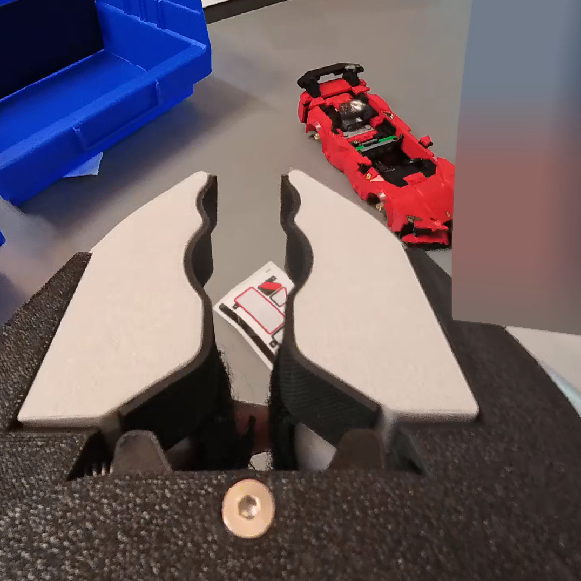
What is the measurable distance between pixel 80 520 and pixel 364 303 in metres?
0.06

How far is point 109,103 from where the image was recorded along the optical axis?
0.28 meters

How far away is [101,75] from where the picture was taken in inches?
15.06

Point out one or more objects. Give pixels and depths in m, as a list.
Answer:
- sticker sheet (256, 308): 0.279 m
- red lego car (377, 153): 0.343 m

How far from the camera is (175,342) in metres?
0.08

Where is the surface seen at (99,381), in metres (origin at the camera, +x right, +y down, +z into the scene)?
(-0.031, 0.013, 0.070)

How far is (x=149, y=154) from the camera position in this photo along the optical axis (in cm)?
34.2

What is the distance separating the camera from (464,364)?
0.08 metres

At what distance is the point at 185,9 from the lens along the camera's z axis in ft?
1.03

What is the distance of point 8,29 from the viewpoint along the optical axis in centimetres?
31.7

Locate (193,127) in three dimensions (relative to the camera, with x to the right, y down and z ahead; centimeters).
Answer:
(-9.0, -14.9, 36.3)

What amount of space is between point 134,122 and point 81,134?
4.6 cm

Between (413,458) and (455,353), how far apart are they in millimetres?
20

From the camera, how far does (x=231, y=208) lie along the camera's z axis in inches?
12.57
